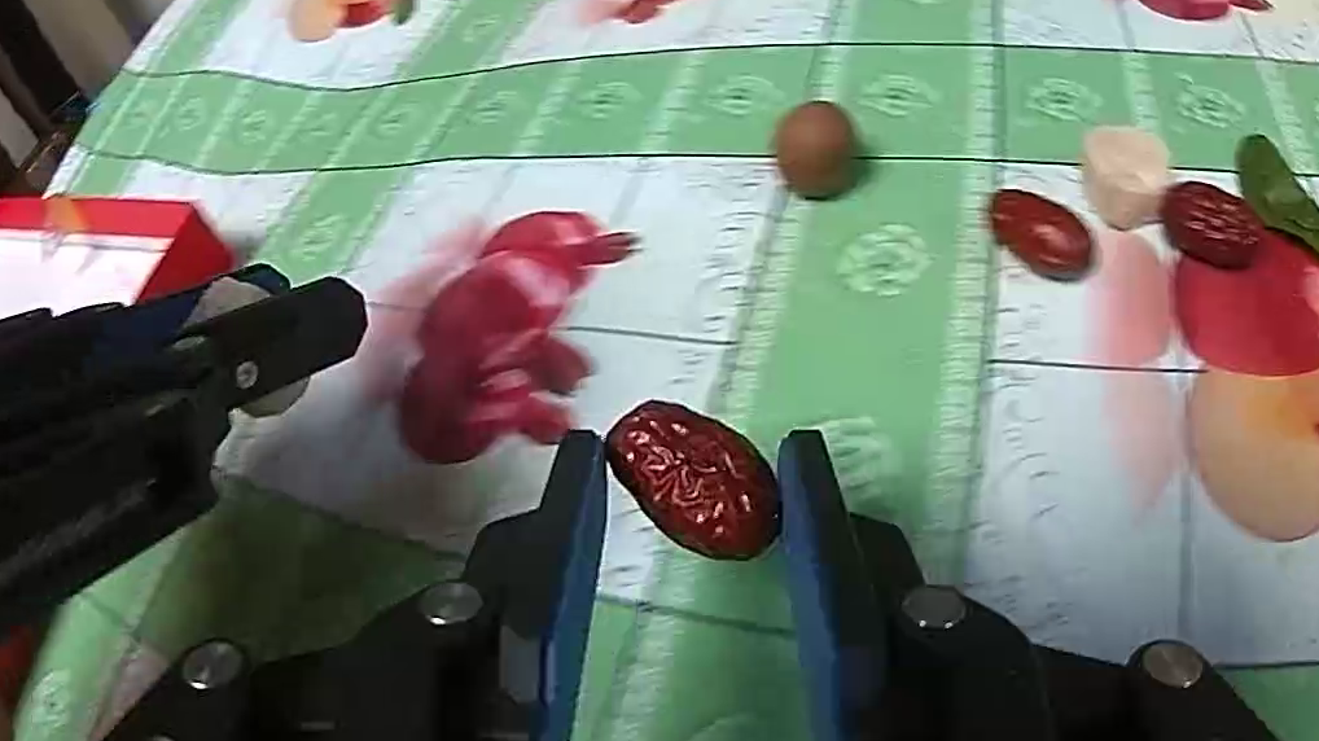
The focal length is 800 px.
**Question:** For a time-of-flight sensor at the lens, would the wrinkled red date at (695, 478) or the smooth brown fruit at (816, 144) return its echo later? Answer the wrinkled red date at (695, 478) or the smooth brown fruit at (816, 144).
**Answer:** The smooth brown fruit

**Question:** Treating the picture as a map oriented with north at the top, which is further south: the wrinkled red date at (695, 478) or the smooth brown fruit at (816, 144)?
**Answer:** The wrinkled red date

